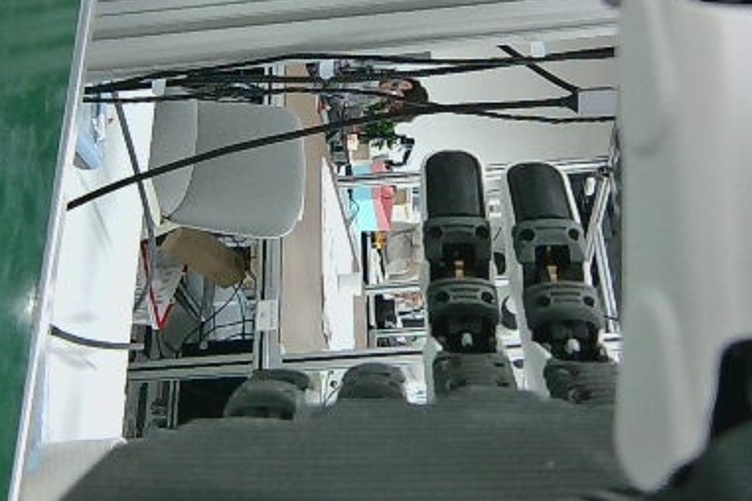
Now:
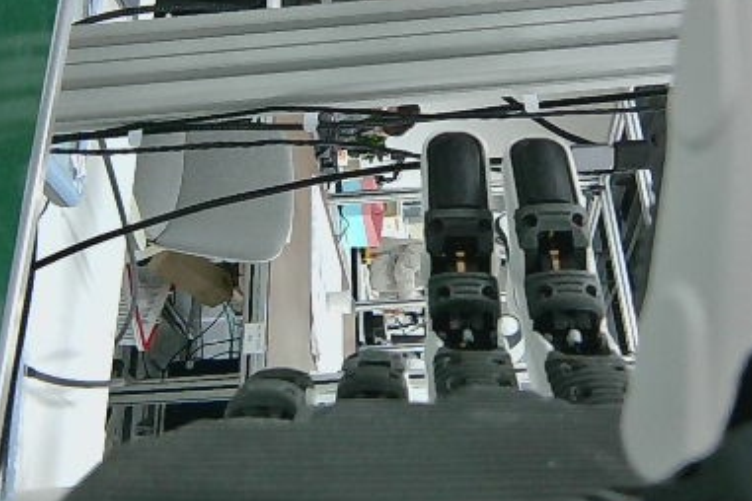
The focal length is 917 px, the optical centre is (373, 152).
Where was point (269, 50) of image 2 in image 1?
[281, 1]
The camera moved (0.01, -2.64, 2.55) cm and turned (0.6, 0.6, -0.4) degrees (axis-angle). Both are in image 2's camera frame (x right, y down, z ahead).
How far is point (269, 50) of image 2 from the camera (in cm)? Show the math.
Same point in image 1: (281, 1)
Lens distortion: small
With the camera's turn undone = (281, 1) rotated by (-0.6, -0.6, 0.4) degrees = (272, 10)
Parallax in y = 10 - 50 = -40 px
Pixels from centre = 10 - 152 = -142 px
Depth = (focal length · move down - pixels from centre · move ahead) / parallax = (917 · (-2.64) - (-142) · 2.55) / (-40) = (-2420.88 - (-362.1)) / (-40) = -2058.78 / (-40) = 51.5 cm
